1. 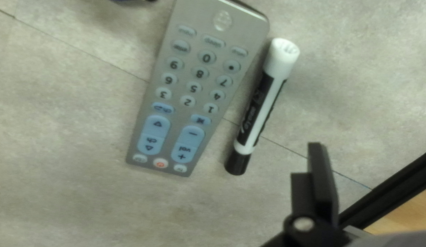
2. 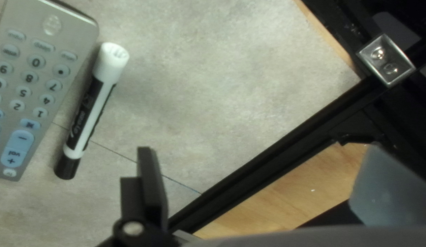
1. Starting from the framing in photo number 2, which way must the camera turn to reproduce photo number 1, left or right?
Left
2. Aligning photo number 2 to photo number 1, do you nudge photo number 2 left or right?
Right
